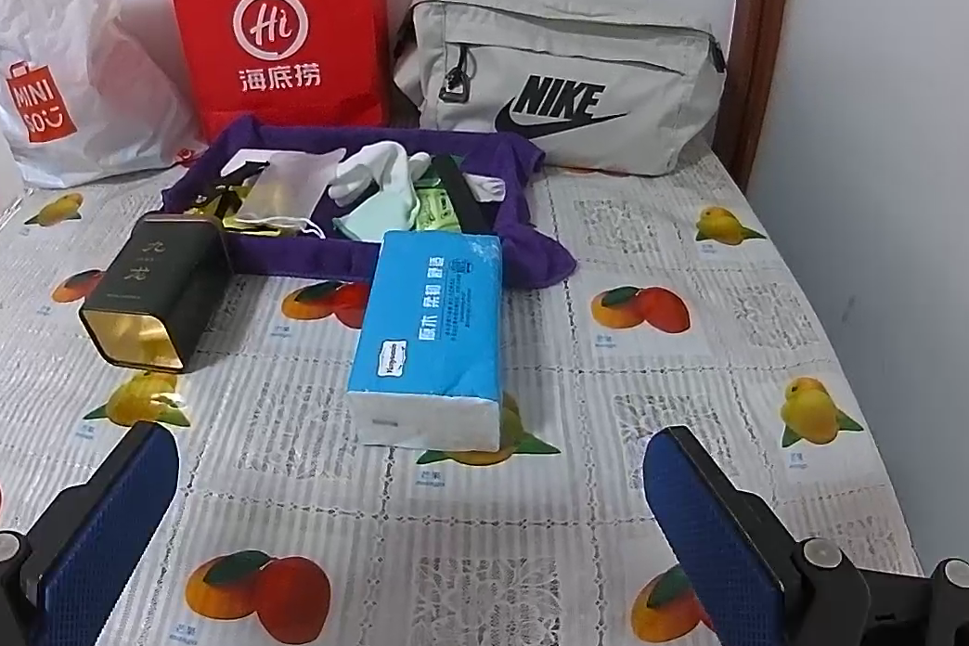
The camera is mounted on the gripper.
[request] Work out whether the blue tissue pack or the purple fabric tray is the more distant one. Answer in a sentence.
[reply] When the blue tissue pack and the purple fabric tray are compared by camera distance, the farther is the purple fabric tray.
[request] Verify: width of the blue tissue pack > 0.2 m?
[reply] Nope.
